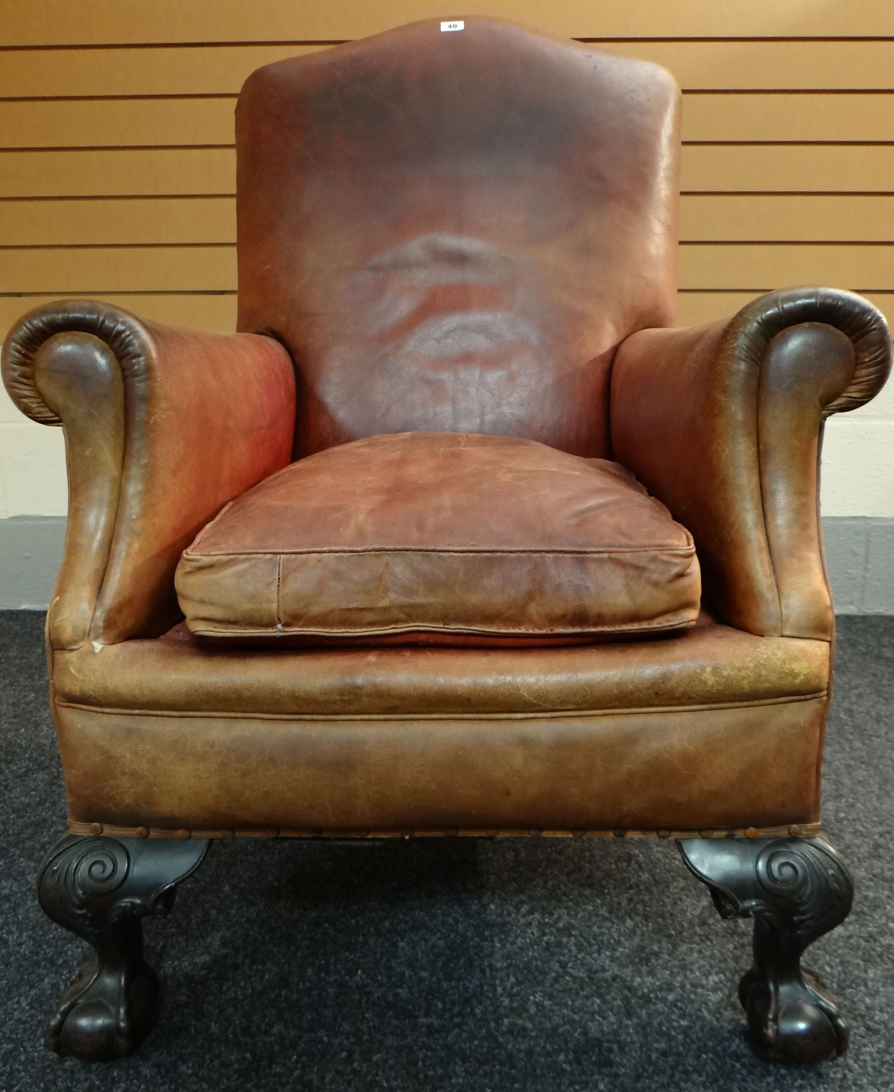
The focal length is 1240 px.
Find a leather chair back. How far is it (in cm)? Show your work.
Location: (455, 228)
Edges: (239, 261), (675, 196)
Size in pixels = sqrt((675 - 239)**2 + (261 - 196)**2) = 441 px
Physical size ~ 60.6 cm
Distance from the camera = focal length * physical size / size in pixels = 1240 * 60.6 / 441 = 170.4 cm
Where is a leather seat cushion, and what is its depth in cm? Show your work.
Location: (439, 550)
Edges: (181, 559), (692, 546)
Size in pixels = sqrt((692 - 181)**2 + (559 - 546)**2) = 511 px
Physical size ~ 46.6 cm
Distance from the camera = focal length * physical size / size in pixels = 1240 * 46.6 / 511 = 113.1 cm
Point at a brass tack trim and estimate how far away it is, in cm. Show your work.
Location: (489, 830)
Edges: (69, 830), (817, 830)
Size in pixels = 817 - 69 = 748 px
Physical size ~ 69.4 cm
Distance from the camera = focal length * physical size / size in pixels = 1240 * 69.4 / 748 = 115.0 cm
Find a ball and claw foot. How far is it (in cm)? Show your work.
Location: (782, 936)
Edges: (760, 840), (810, 1062)
Size in pixels = sqrt((810 - 760)**2 + (1062 - 840)**2) = 228 px
Physical size ~ 21.3 cm
Distance from the camera = focal length * physical size / size in pixels = 1240 * 21.3 / 228 = 115.8 cm
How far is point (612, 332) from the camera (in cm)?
167.2
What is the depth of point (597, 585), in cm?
111.3
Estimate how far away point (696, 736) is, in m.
1.123
